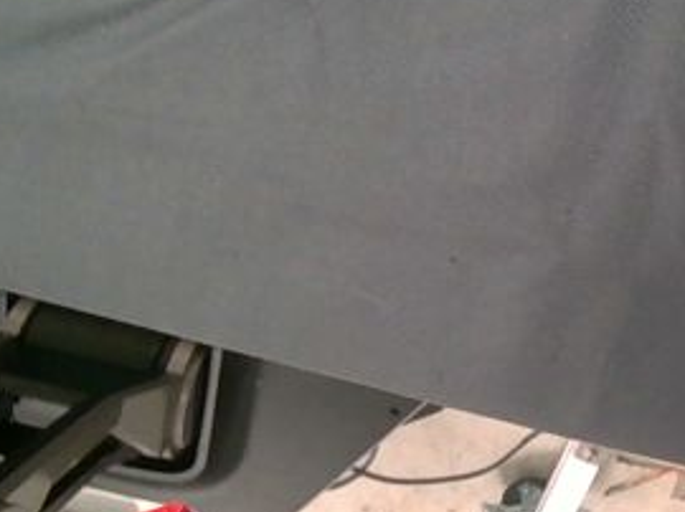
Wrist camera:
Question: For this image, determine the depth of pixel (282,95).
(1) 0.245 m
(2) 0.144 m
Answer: (1)

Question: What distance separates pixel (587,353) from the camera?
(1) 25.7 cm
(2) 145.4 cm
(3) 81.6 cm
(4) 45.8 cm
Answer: (1)

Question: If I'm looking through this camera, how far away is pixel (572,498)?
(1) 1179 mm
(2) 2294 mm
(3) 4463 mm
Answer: (1)

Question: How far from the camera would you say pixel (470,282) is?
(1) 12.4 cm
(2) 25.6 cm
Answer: (2)

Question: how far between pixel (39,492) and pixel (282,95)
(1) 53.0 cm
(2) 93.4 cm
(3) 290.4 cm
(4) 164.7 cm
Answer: (1)

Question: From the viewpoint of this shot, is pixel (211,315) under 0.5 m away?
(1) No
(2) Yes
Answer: (2)

